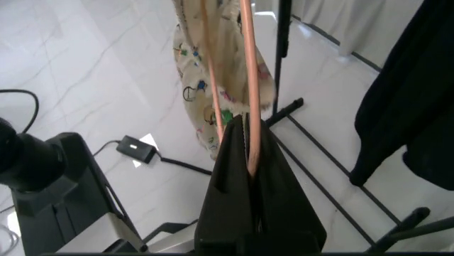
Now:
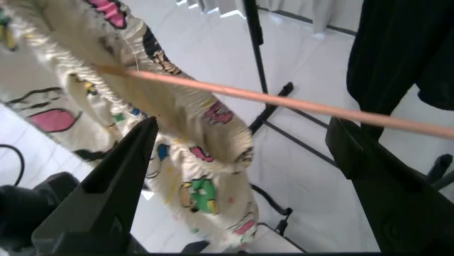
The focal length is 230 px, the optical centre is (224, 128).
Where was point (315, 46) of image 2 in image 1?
[336, 69]
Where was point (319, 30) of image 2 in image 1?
[344, 54]
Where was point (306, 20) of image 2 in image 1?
[334, 41]
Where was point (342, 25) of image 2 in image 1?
[367, 56]
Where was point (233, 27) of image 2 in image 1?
[263, 27]
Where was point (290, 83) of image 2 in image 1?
[301, 99]
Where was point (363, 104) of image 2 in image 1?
[364, 145]
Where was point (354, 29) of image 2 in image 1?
[377, 64]
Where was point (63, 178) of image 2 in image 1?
[73, 139]
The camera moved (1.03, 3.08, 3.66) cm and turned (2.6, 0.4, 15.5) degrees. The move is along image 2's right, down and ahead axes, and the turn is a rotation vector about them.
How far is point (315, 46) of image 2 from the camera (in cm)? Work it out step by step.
Same point in image 1: (336, 69)
Lens distortion: small
Without the rotation = (336, 69) rotated by (-2.6, -0.4, -15.5) degrees = (314, 53)
Disparity in y = 53 - 46 = 7 px, too small to triangulate
Depth ~ 136.1 cm
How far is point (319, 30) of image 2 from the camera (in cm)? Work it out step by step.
Same point in image 1: (344, 54)
Lens distortion: small
Without the rotation = (344, 54) rotated by (-2.6, -0.4, -15.5) degrees = (318, 37)
Disparity in y = 37 - 30 = 7 px, too small to triangulate
Depth ~ 138.8 cm
